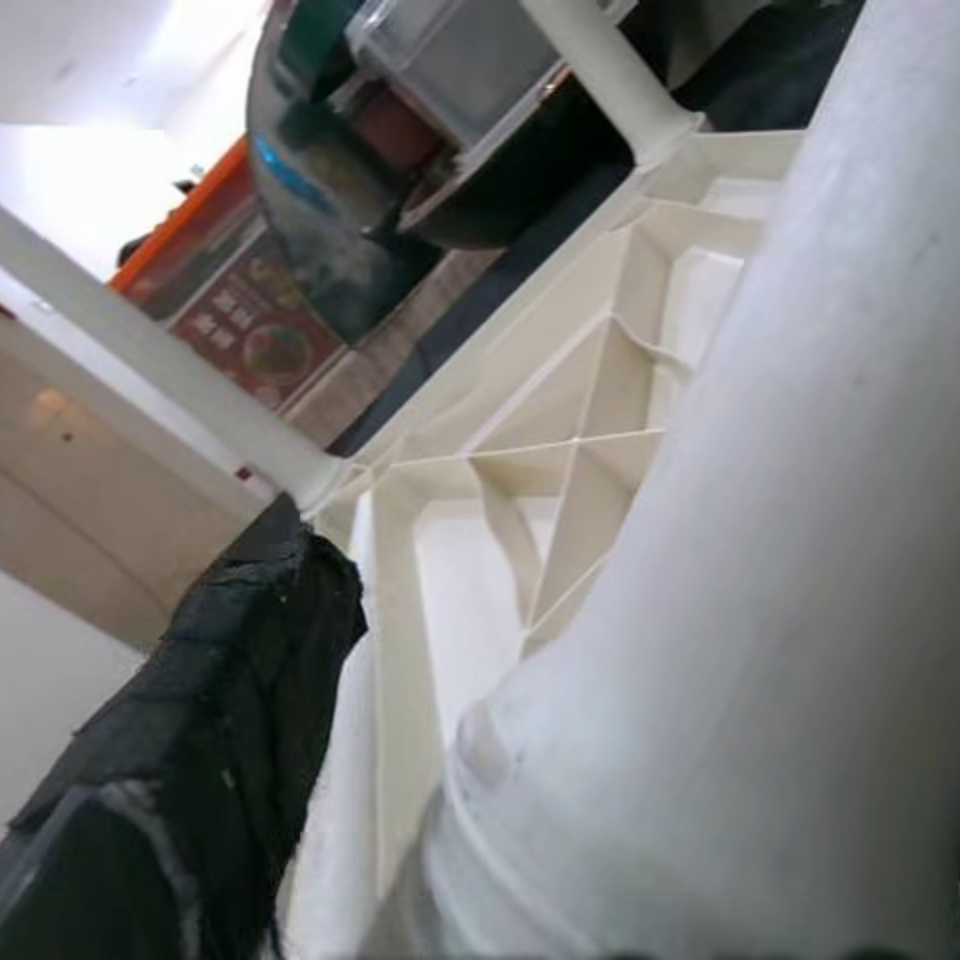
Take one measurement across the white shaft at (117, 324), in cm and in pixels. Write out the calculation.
Physical size ~ 3.0 cm
Edge pixels: (102, 343), (132, 306)
Size in pixels = sqrt((132 - 102)**2 + (343 - 306)**2) = 48 px
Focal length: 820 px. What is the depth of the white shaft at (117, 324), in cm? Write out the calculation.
Distance = focal length * physical size / size in pixels = 820 * 3.0 / 48 = 51.2 cm
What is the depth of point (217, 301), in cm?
108.2
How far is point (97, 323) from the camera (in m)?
0.497
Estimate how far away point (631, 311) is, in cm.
41.4
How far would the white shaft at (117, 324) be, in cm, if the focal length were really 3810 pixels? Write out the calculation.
Distance = focal length * physical size / size in pixels = 3810 * 3.0 / 48 = 238.1 cm
